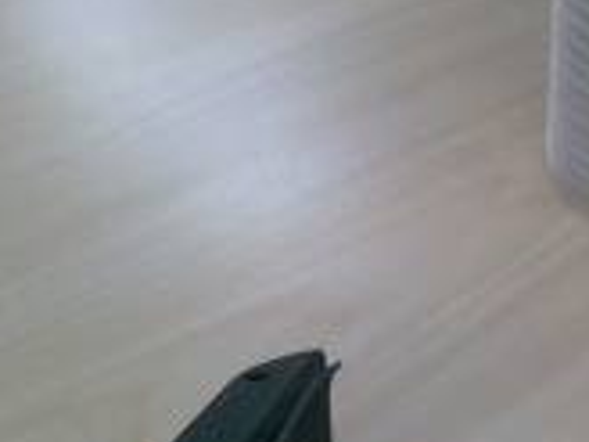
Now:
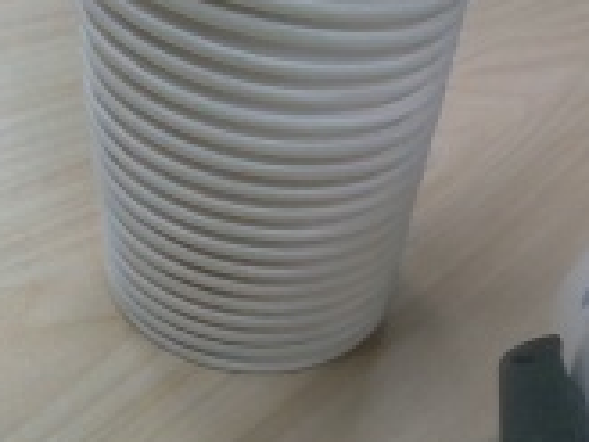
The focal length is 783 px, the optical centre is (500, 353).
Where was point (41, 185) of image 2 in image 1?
[494, 114]
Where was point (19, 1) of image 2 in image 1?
out of view
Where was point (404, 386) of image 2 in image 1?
out of view
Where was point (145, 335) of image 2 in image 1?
[581, 209]
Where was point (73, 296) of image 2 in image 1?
[527, 184]
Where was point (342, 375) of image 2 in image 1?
out of view
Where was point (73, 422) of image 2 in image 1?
[540, 262]
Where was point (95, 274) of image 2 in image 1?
[540, 170]
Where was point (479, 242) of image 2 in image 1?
out of view
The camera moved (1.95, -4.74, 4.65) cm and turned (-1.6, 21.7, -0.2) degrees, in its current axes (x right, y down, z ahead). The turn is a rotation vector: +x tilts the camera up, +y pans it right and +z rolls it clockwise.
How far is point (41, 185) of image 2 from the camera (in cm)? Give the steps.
In image 1: (494, 114)
Lens distortion: small
Without the rotation = (494, 114) rotated by (1.6, -21.7, 0.2) degrees = (181, 69)
Shift in x = 181 - 41 = 140 px
Pixels from centre = 181 - 500 = -319 px
Depth = (focal length * move right - pixels from centre * move ahead) / shift = (783 * 1.95 - (-319) * 4.65) / 140 = (1526.85 - (-1483.35)) / 140 = 3010.2 / 140 = 21.5 cm
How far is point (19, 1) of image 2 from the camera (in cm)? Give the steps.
In image 1: out of view, so can't triangulate
Depth: about 25.4 cm
